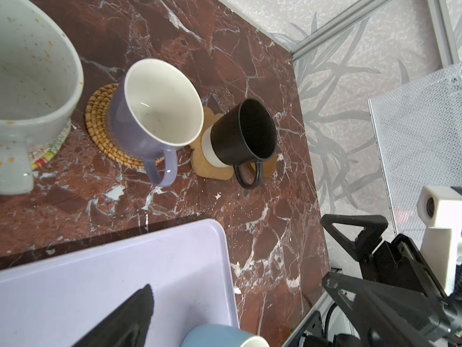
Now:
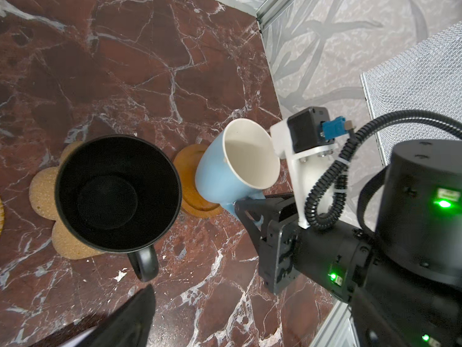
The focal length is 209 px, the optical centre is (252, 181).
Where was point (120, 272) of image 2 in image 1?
[218, 194]
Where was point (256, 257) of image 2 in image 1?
[287, 219]
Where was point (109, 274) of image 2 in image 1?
[213, 192]
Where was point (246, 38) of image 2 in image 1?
[285, 66]
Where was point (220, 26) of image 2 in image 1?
[271, 55]
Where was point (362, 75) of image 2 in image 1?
[369, 100]
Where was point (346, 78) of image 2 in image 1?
[352, 104]
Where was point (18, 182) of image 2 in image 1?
hidden
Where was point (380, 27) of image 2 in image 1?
[378, 73]
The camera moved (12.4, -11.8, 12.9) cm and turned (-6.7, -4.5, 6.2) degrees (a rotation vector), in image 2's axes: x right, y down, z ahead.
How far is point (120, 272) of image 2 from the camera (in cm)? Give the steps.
Same point in image 1: (218, 194)
Lens distortion: small, but non-square pixels can throw off triangulation
Estimated depth ≈ 24.7 cm
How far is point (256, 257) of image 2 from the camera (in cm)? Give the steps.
Same point in image 1: (287, 219)
Lens distortion: small, but non-square pixels can throw off triangulation
Estimated depth ≈ 39.0 cm
